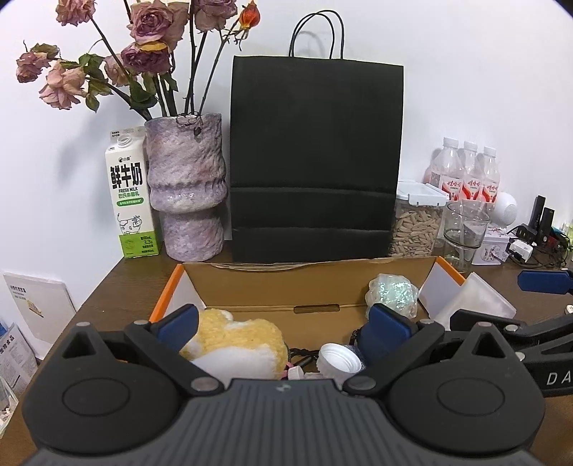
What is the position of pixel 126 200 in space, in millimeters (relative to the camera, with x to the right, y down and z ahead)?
(-272, -69, 402)

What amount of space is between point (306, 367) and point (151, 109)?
42.9 cm

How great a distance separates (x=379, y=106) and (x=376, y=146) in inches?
2.34

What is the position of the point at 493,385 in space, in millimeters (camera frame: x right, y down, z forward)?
(54, 37, 45)

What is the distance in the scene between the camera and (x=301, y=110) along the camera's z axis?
0.35m

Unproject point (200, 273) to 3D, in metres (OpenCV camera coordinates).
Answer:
(-0.098, 0.039, 0.302)

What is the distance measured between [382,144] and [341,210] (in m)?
0.12

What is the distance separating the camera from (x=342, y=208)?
40.2 centimetres

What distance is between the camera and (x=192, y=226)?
41.4 cm

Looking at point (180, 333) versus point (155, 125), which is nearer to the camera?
point (180, 333)

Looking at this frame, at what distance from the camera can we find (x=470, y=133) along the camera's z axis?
44.7 cm

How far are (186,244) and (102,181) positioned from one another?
0.932ft

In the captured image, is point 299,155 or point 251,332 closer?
point 251,332

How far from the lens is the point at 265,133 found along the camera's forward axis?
0.36m

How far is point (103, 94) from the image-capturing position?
0.28 m

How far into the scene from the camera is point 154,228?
43.8 centimetres

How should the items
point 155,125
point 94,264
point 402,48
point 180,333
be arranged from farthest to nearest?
1. point 94,264
2. point 402,48
3. point 155,125
4. point 180,333

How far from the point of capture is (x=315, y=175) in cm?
38.3

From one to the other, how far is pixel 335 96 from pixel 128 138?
339mm

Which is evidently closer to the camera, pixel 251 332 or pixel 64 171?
pixel 251 332

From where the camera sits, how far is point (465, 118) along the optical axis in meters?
0.43

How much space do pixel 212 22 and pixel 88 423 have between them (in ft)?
1.20

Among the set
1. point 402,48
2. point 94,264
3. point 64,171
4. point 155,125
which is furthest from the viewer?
point 94,264
